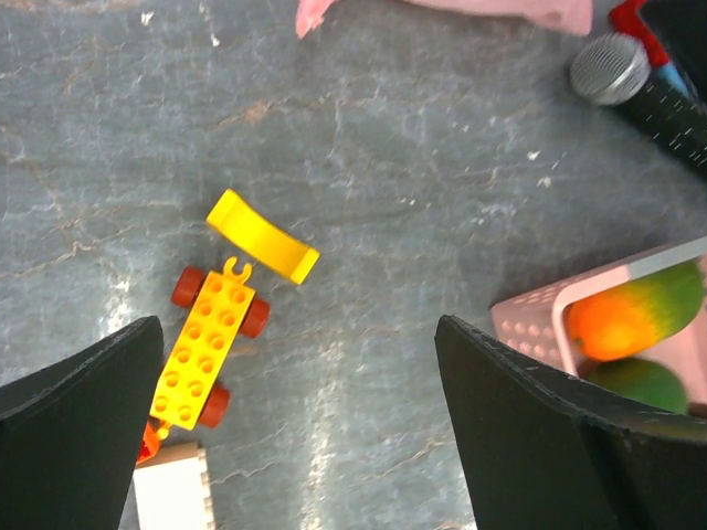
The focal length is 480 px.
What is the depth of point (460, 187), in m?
0.377
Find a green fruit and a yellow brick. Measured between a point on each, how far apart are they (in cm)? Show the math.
Green fruit: at (636, 378), depth ≈ 34.7 cm
Yellow brick: at (223, 300), depth ≈ 30.2 cm
Difference in the image plane ≈ 30.0 cm
Depth difference = 34.7 − 30.2 = 4.5 cm
Distance = √(difference in the image plane² + depth difference²) = √(30.0² + 4.5²) = 30.3 cm
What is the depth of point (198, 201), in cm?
32.9
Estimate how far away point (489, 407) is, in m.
0.106
